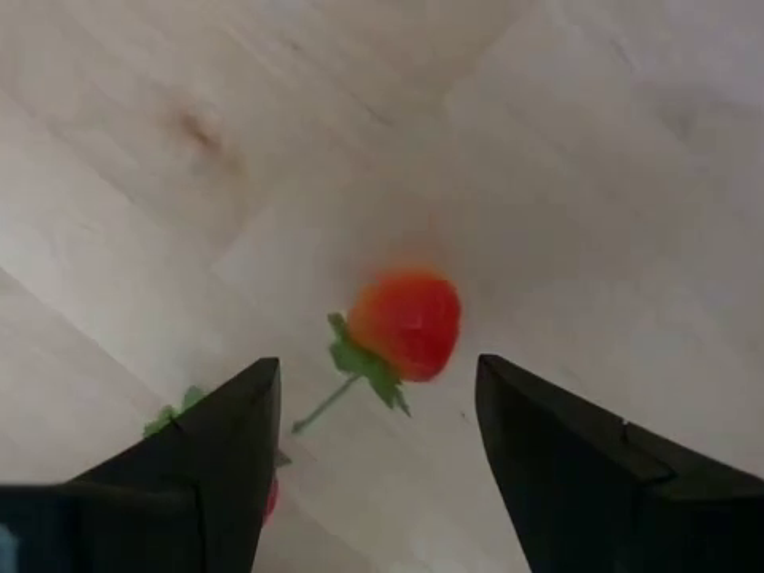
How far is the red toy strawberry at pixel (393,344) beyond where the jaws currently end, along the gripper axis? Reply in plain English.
Depth-wise, along the approach, the red toy strawberry at pixel (393,344) lies in front of the fingers by 1.4 centimeters.
